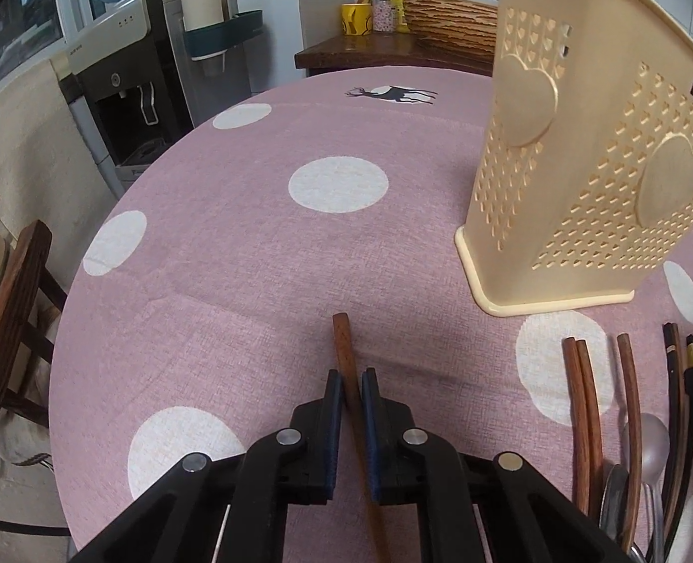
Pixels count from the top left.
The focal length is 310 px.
distance the pink polka-dot tablecloth at (251,264) to the brown chopstick at (346,359): 8.3 centimetres.
closer one (the brown chopstick at (346,359), the pink polka-dot tablecloth at (251,264)): The brown chopstick.
distant one of the point at (360,521), the point at (134,198): The point at (134,198).
